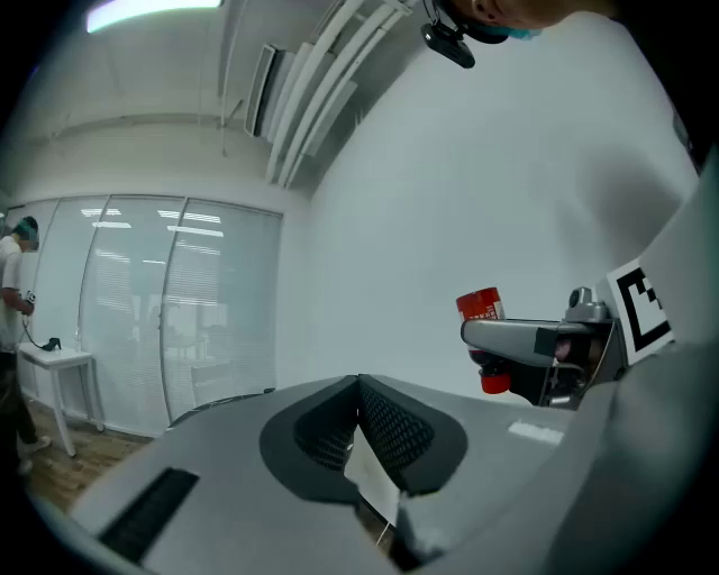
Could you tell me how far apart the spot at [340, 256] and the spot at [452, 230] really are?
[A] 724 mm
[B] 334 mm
A
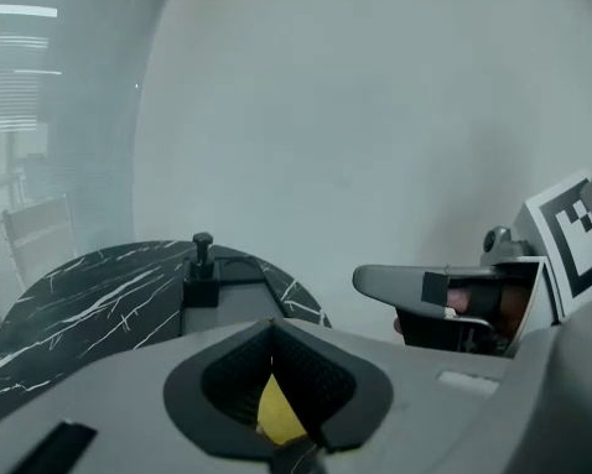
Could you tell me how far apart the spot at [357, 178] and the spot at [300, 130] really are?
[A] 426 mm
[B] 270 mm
B
